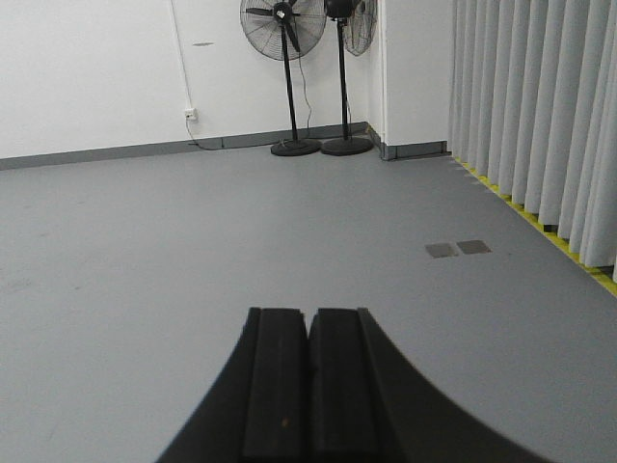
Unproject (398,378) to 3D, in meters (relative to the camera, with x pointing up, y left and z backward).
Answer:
(-0.035, -0.019, -0.103)

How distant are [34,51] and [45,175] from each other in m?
0.93

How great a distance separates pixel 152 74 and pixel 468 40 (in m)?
2.33

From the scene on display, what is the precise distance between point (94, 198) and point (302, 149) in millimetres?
1471

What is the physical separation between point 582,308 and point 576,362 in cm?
28.6

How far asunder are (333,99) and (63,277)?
2.39m

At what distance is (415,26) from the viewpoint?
2885 mm

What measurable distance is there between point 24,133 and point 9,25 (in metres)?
0.81

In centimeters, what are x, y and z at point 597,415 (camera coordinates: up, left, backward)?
(-50.0, -72.3, -120.0)

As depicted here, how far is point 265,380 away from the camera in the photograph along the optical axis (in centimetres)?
10.4

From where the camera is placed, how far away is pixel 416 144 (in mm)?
3172

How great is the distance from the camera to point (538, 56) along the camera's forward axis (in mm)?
1965

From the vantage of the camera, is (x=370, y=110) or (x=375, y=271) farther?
(x=370, y=110)

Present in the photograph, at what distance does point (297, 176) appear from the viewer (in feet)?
10.24

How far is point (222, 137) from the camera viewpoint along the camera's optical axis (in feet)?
12.78

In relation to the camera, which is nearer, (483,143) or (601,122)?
(601,122)

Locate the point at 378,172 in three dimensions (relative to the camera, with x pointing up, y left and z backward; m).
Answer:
(0.276, -0.445, -3.015)

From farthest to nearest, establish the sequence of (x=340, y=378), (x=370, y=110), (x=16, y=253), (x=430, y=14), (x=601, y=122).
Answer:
(x=370, y=110) → (x=430, y=14) → (x=16, y=253) → (x=601, y=122) → (x=340, y=378)

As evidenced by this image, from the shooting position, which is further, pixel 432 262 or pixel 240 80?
pixel 240 80

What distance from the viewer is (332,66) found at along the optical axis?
366.6 centimetres

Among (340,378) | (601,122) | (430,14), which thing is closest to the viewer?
(340,378)

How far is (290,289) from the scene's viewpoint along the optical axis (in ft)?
6.10

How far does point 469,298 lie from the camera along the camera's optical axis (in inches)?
67.08
